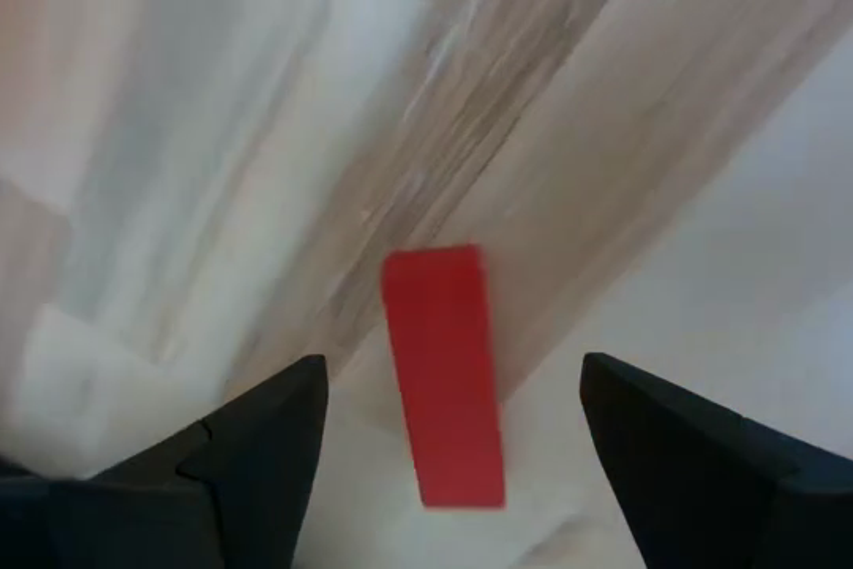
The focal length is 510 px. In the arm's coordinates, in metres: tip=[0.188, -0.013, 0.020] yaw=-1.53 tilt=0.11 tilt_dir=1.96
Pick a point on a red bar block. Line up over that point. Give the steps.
Red bar block: at (439, 376)
Going straight down, the gripper lands at: (455, 333)
Error right in the image ≈ -0.004 m
Error up in the image ≈ -0.013 m
Image right, in the arm's axes = (cos(yaw), sin(yaw)) = (cos(-1.53), sin(-1.53)) = (0.041, -0.999)
Image up, in the arm's axes = (-sin(yaw), cos(yaw)) = (0.999, 0.041)
Move = error right × image right + error up × image up = -0.004 × (0.041, -0.999) + (-0.013) × (0.999, 0.041) = (-0.013, 0.003) m
Target = tip + move = (0.188, -0.013) + (-0.013, 0.003) = (0.175, -0.010) m
Length of the move = √((-0.013)² + 0.003²) = 0.013 m
Lined up already (within 0.02 m)? 0.013 < 0.02, so yes
